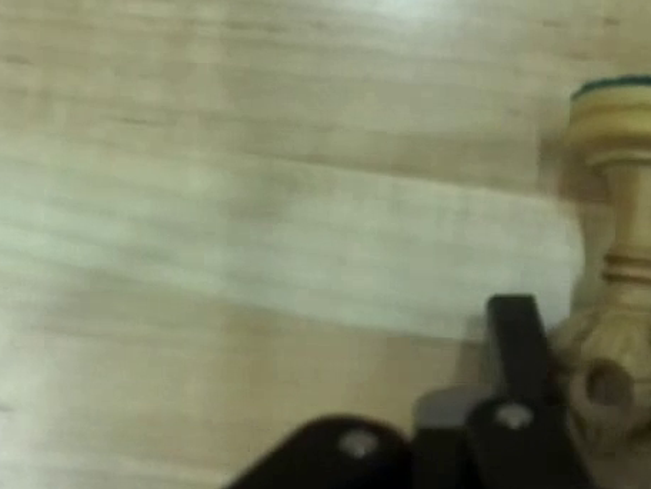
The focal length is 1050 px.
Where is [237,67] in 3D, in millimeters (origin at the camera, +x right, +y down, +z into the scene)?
(-15, -30, 184)

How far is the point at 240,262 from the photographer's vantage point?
177 mm

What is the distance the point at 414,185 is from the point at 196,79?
42mm

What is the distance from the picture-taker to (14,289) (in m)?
0.18

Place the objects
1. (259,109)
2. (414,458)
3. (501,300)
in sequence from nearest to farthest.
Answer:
1. (414,458)
2. (501,300)
3. (259,109)

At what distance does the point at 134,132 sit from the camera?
183mm

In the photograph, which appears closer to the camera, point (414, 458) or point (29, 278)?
point (414, 458)

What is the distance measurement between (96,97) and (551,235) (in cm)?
8.1

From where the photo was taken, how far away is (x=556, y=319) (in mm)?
170

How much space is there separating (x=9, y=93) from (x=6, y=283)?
3.3 centimetres

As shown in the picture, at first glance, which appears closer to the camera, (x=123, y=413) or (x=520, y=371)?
(x=520, y=371)

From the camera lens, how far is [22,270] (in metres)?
0.18

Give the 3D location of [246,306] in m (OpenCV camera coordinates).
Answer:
(-0.013, 0.010, 0.175)

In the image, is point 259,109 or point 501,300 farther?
point 259,109

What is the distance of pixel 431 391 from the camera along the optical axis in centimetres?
16.9

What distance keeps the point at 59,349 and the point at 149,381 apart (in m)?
0.02

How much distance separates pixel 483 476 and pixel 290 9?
0.332 ft

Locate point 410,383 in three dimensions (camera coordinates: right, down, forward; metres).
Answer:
(0.014, 0.023, 0.170)

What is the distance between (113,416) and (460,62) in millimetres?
83

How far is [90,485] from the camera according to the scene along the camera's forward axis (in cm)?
17.2

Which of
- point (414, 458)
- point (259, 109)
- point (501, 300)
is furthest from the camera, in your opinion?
point (259, 109)

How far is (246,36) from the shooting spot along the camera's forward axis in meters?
0.18

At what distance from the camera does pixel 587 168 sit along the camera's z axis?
17.3 centimetres
